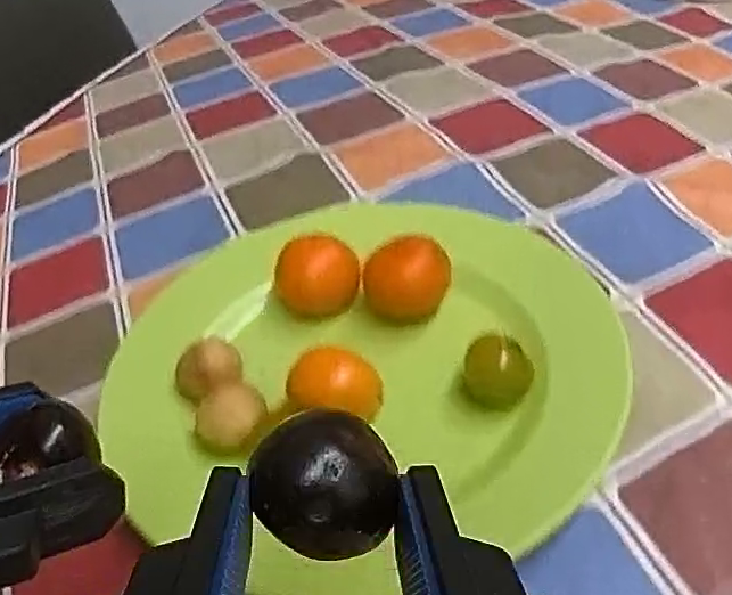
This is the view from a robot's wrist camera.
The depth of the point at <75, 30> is 107.7 cm.
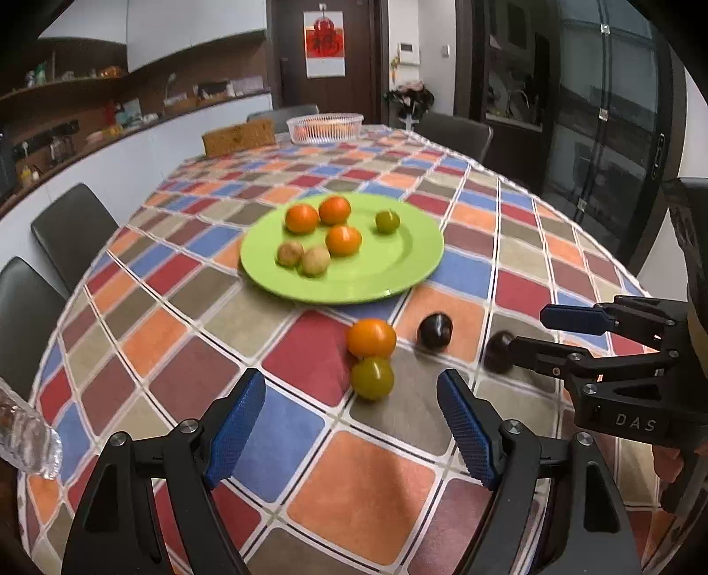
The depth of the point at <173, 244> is 33.8 cm.
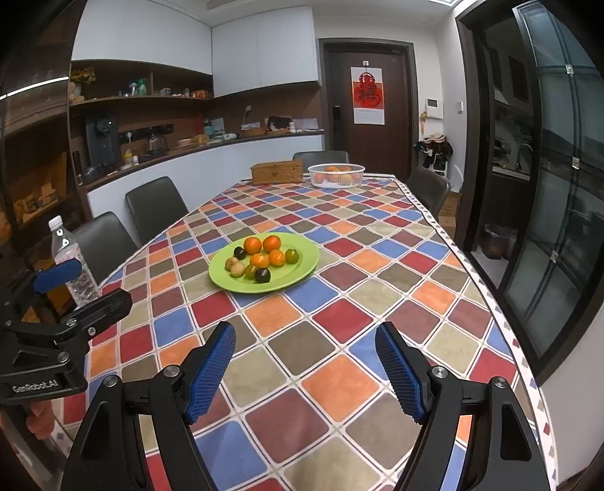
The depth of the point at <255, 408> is 21.4 cm.
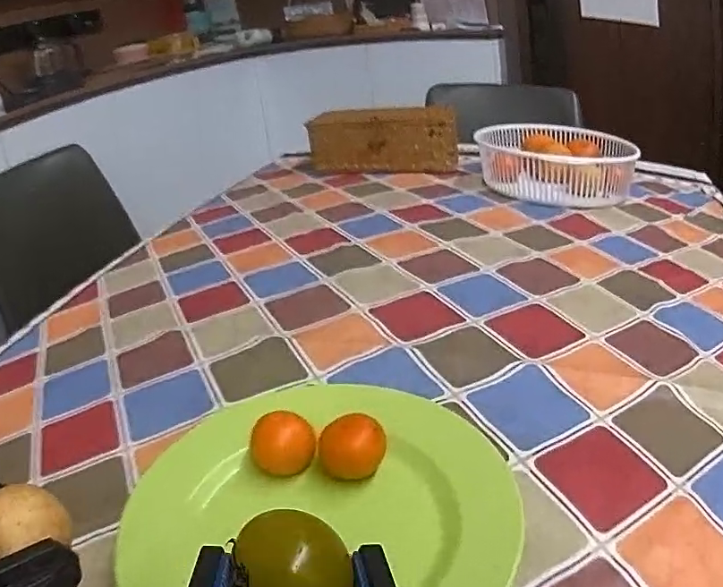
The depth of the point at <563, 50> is 203.0 cm.
